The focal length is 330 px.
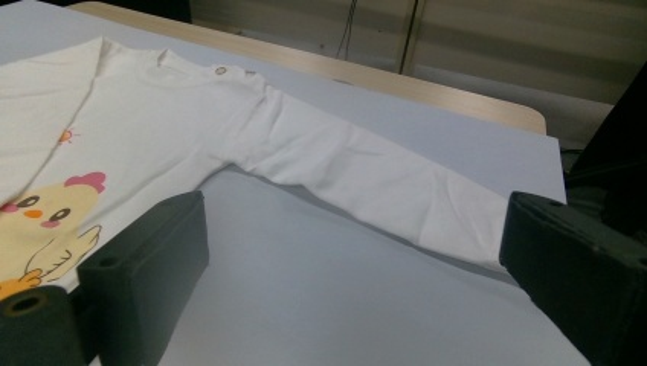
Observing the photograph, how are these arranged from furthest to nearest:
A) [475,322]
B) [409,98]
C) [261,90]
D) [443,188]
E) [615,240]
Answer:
[409,98], [261,90], [443,188], [475,322], [615,240]

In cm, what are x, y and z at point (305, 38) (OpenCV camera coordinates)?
(-7.7, -65.0, 149.7)

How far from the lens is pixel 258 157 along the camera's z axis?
27.8 cm

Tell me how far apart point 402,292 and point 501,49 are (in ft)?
4.490

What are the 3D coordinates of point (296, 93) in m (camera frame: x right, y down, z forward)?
(-0.029, -0.097, 0.364)

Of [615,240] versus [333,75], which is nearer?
[615,240]

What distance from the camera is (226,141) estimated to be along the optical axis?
29.2cm

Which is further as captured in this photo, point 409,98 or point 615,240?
point 409,98

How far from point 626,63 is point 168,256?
1572mm

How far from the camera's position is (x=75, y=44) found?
42.3cm

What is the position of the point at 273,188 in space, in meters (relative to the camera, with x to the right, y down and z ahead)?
(-0.038, 0.005, 0.258)

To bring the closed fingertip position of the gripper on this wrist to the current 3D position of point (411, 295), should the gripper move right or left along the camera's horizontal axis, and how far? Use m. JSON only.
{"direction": "right", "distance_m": 0.044}

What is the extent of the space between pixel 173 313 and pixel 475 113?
1.319ft

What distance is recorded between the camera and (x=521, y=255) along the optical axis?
8.5 cm

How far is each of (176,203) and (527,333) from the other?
0.199 metres

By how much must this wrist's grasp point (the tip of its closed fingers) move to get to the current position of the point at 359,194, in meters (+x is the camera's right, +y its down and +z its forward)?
(0.019, 0.003, 0.143)

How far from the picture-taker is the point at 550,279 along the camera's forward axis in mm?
76

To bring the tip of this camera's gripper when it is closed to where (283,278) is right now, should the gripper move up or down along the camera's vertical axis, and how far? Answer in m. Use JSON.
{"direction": "down", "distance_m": 0.052}

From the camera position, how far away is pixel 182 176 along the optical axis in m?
0.258

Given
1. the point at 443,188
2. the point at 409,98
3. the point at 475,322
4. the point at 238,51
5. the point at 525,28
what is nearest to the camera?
the point at 475,322

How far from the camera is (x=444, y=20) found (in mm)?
1277

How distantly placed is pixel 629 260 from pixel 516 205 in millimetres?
28

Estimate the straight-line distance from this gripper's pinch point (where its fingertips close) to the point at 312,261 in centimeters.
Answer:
11.1

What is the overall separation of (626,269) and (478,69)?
148.7 cm

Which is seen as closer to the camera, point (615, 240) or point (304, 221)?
point (615, 240)

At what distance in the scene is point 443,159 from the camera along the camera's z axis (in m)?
0.297

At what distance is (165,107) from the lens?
32.6cm
